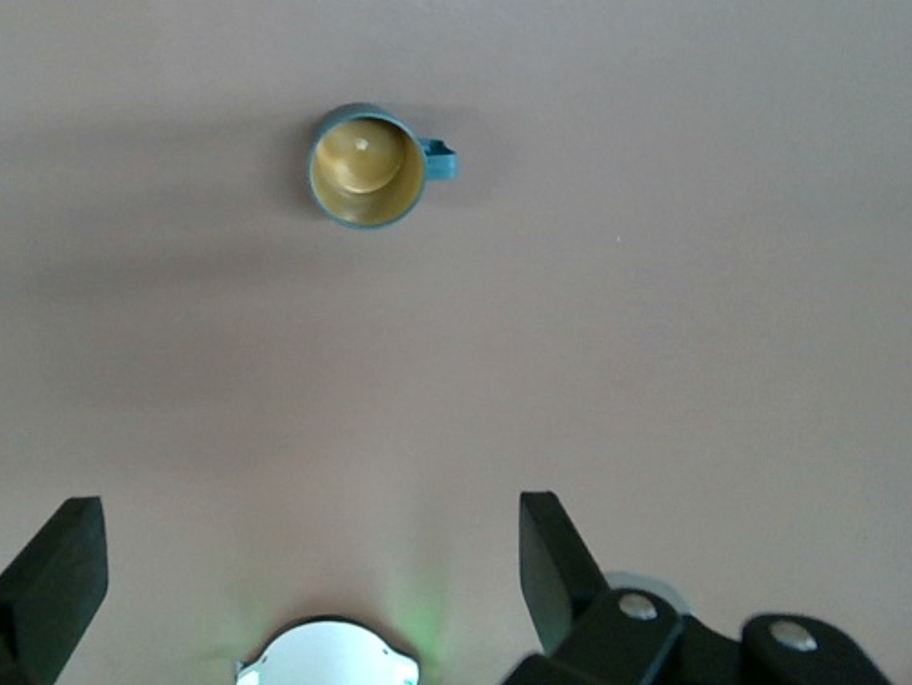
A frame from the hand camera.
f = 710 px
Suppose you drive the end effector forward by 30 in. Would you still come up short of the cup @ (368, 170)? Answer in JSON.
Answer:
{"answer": false}
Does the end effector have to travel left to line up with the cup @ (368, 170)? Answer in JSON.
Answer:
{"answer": false}
